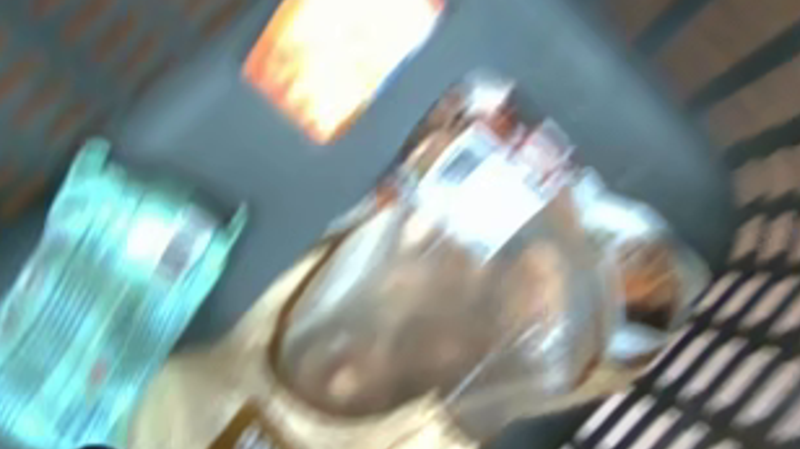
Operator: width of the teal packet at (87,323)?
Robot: Roughly 2.6 inches
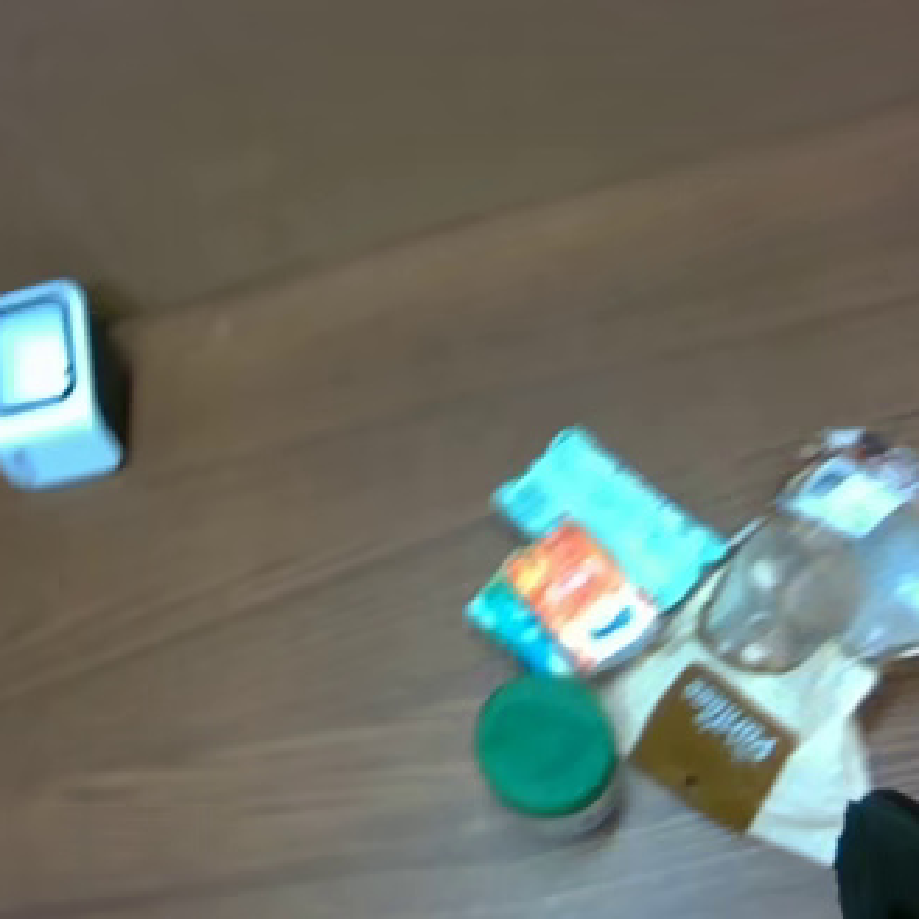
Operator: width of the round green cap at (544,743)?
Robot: Roughly 2.5 inches
